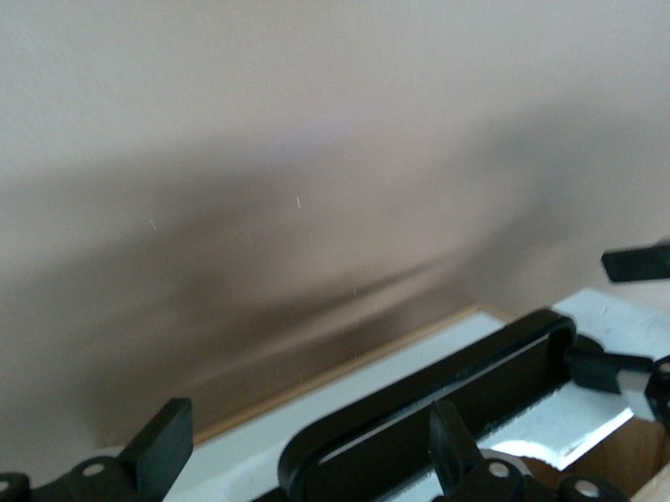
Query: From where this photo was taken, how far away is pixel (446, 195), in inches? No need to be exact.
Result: Looks like 14 in.
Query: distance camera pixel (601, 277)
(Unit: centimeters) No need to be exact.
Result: It's about 54 cm away.
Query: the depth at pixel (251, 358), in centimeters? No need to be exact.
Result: Estimated at 31 cm.
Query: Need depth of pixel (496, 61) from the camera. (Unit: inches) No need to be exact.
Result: Pixel (496, 61) sits about 13 in away.
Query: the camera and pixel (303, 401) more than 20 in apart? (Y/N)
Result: N
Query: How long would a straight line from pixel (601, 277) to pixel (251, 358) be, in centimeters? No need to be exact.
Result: About 48 cm apart.
